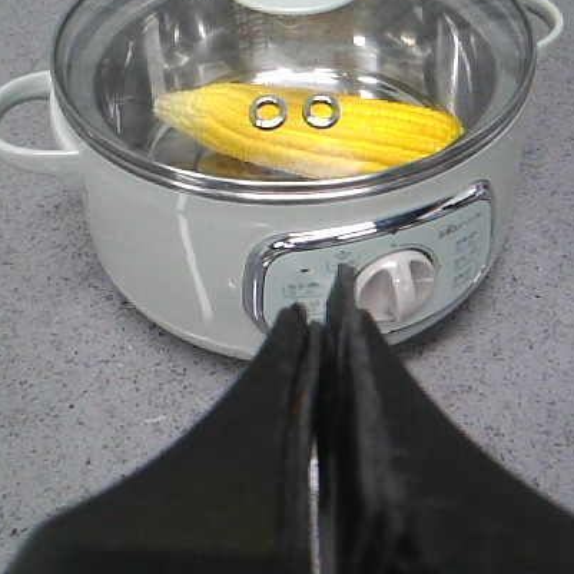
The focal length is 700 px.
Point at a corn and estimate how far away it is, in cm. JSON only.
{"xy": [380, 133], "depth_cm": 36.6}
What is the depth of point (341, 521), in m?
0.088
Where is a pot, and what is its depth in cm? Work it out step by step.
Pixel: (288, 0)
Edge pixels: (53, 51), (510, 216)
Size in the image = √((510 - 53)² + (216 - 51)²) = 486 px
Physical size ≈ 23.4 cm
Depth = focal length · physical size / size in the image = 700 · 23.4 / 486 = 33.7 cm
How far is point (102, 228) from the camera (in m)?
0.341
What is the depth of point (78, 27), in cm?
35.6
